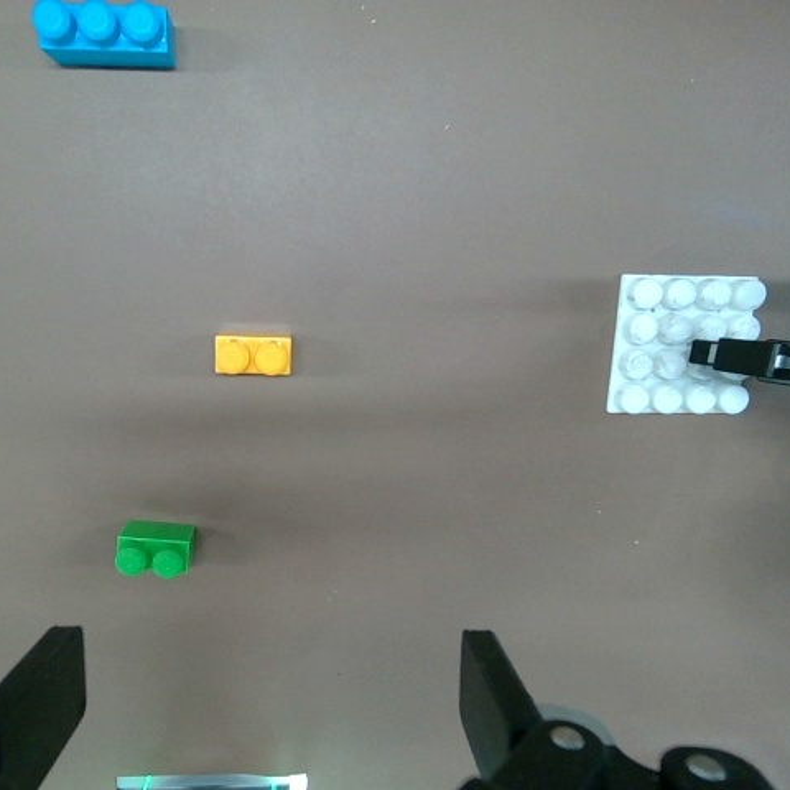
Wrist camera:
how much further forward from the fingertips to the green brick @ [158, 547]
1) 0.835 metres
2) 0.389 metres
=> 2
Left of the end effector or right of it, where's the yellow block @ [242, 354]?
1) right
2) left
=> 2
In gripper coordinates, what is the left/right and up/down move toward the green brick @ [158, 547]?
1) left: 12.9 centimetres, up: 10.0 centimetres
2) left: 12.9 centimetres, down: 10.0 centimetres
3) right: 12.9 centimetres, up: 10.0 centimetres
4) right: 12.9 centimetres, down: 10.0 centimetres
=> 2
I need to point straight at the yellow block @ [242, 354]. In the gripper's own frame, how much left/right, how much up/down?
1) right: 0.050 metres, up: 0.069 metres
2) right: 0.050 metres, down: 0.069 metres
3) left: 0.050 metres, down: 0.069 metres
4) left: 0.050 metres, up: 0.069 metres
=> 4
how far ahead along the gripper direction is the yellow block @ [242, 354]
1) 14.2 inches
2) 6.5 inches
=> 1
